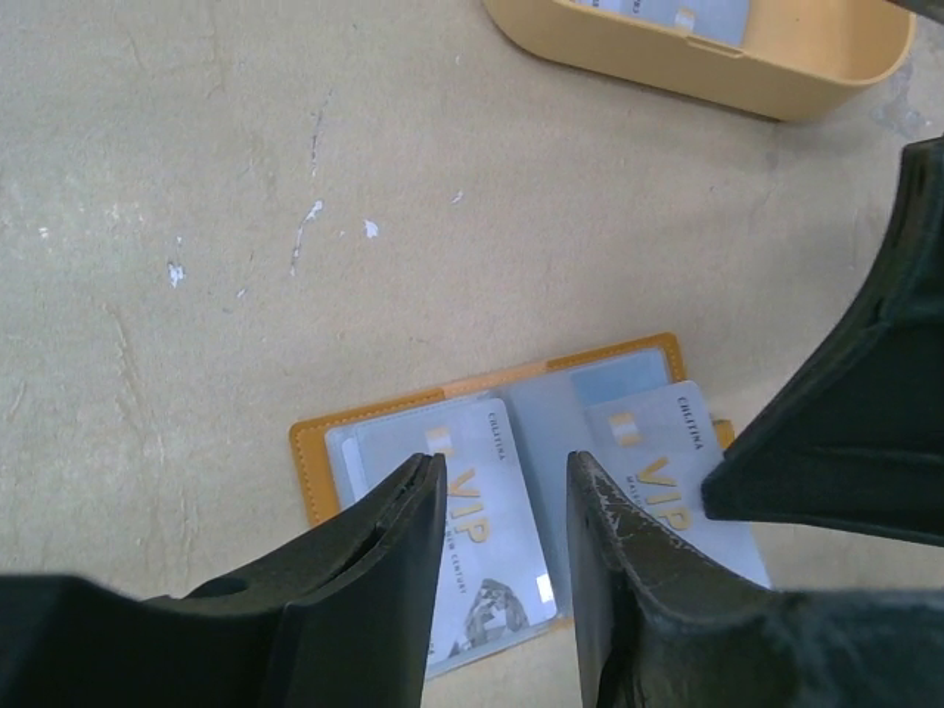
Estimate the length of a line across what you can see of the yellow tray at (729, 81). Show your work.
Actual size ~ 15.0 cm
Edge pixels: (549, 61), (903, 61)
Size in pixels = 903 - 549 = 354 px
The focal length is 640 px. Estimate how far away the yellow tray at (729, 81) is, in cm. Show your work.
Depth = focal length * actual size / size in pixels = 640 * 15.0 / 354 = 27.1 cm
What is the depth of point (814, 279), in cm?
29.8
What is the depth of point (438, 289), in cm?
25.0
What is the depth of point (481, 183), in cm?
25.9
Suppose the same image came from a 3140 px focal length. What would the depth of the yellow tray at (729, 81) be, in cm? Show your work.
Depth = focal length * actual size / size in pixels = 3140 * 15.0 / 354 = 133.1 cm
